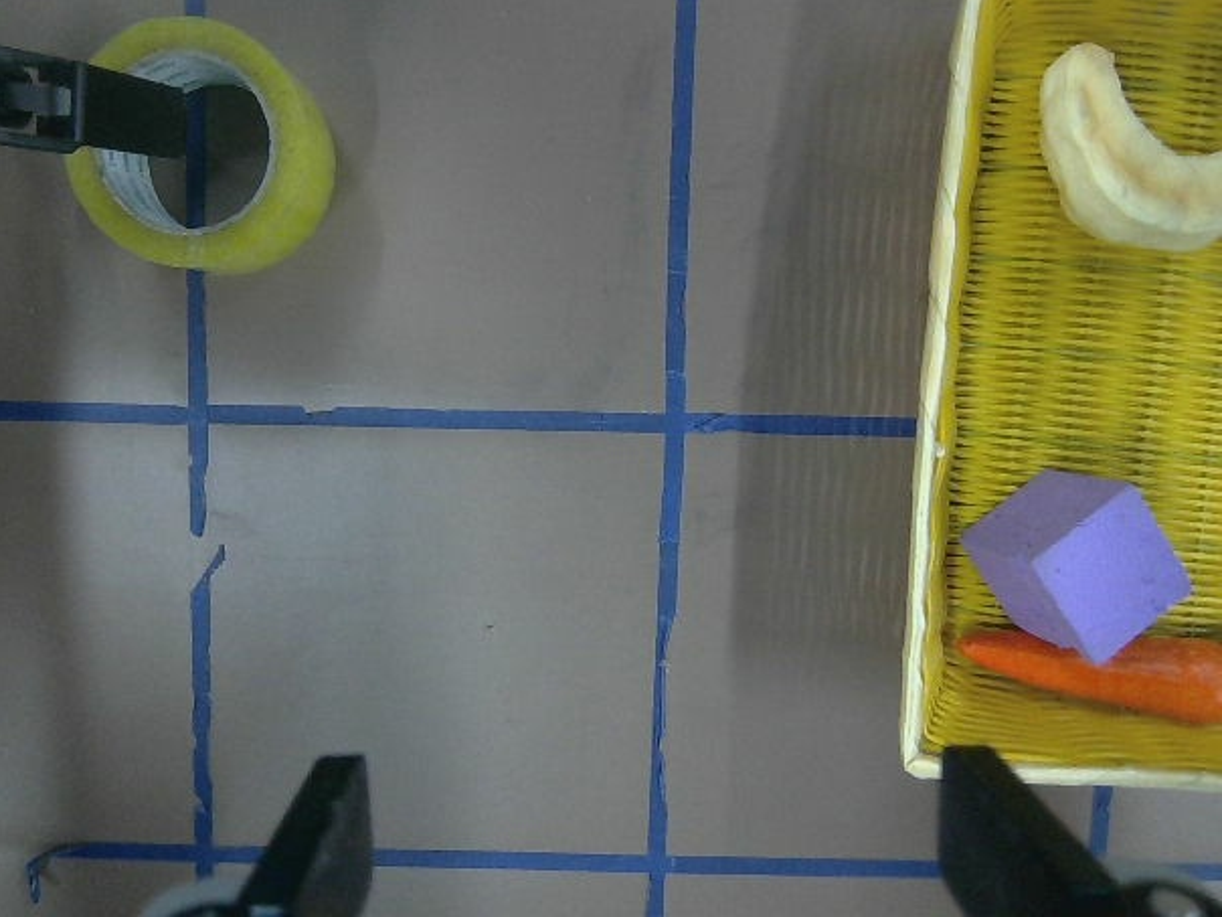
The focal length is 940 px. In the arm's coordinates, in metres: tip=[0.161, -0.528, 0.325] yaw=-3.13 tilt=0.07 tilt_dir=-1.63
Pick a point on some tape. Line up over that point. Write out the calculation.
Tape: at (185, 51)
Where the gripper would land: (604, 525)
Offset right in the picture ≈ -0.184 m
Offset up in the picture ≈ 0.223 m
Picture right, in the arm's axes = (cos(yaw), sin(yaw)) = (cos(-3.13), sin(-3.13)) = (-1.000, -0.012)
Picture up, in the arm's axes = (-sin(yaw), cos(yaw)) = (0.012, -1.000)
Move = offset right · picture right + offset up · picture up = -0.184 · (-1.000, -0.012) + 0.223 · (0.012, -1.000) = (0.187, -0.221) m
New position = tip + move = (0.161, -0.528) + (0.187, -0.221) = (0.348, -0.749) m
Distance to move = √(0.187² + (-0.221)²) = 0.289 m
Lined up already (within 0.02 m)? 0.289 ≥ 0.02, so no
